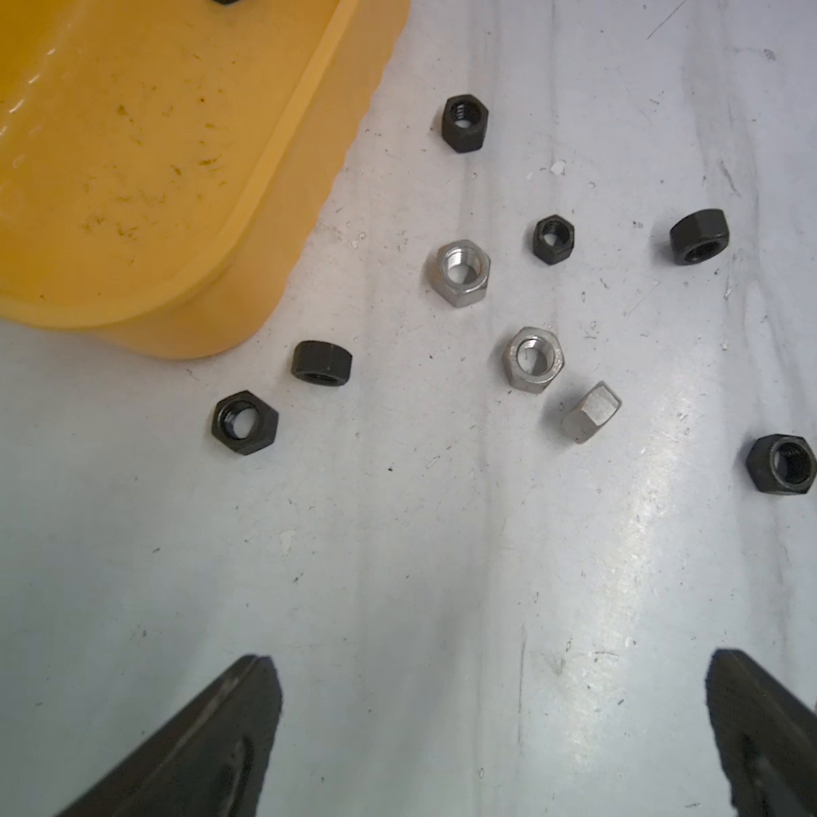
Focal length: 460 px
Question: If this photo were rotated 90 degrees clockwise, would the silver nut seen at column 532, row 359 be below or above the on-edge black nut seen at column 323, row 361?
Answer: Below.

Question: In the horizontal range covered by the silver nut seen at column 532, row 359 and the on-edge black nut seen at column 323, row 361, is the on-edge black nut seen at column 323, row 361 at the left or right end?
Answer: Left.

